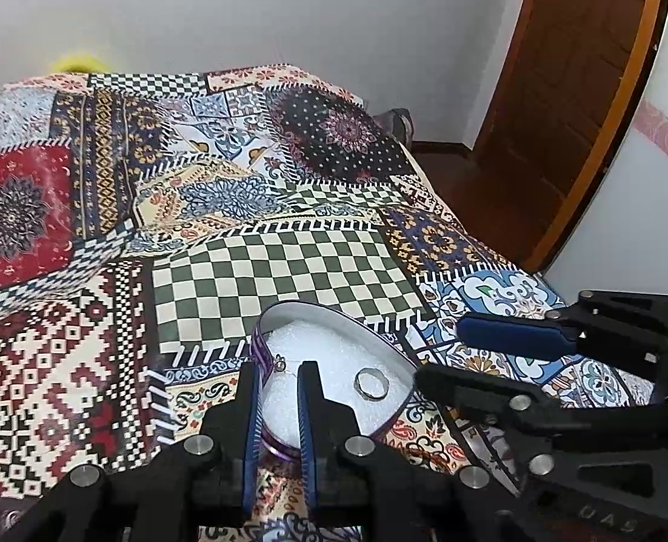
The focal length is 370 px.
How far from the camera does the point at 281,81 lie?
66.8 centimetres

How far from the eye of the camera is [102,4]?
2.622 ft

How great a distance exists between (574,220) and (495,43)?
49.90 inches

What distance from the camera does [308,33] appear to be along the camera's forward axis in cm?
125.8

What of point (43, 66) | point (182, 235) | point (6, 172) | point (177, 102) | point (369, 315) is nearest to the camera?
point (369, 315)

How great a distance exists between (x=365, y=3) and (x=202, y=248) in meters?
1.492

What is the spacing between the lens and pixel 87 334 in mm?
196

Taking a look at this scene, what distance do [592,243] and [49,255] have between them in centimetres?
137.8

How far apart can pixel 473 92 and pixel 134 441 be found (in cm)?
226.6

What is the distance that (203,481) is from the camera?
0.218 ft

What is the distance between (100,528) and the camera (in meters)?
0.047

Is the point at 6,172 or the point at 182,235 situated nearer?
the point at 182,235

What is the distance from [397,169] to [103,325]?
57.5 cm

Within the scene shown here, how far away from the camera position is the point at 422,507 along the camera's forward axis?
6.4cm

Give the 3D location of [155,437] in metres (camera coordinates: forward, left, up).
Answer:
(0.173, 0.096, -0.092)

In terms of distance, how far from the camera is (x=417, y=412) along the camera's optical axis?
22.3 cm

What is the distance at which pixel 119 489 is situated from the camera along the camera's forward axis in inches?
2.28

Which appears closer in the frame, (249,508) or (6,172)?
(249,508)

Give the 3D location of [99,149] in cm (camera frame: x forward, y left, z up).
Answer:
(43.1, 32.6, 17.8)

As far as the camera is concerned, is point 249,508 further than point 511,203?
No

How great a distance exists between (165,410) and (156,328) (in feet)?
0.176

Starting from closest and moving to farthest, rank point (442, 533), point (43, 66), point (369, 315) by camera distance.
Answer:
point (442, 533), point (369, 315), point (43, 66)

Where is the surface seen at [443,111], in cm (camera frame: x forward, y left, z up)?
(190.5, -63.8, 89.3)
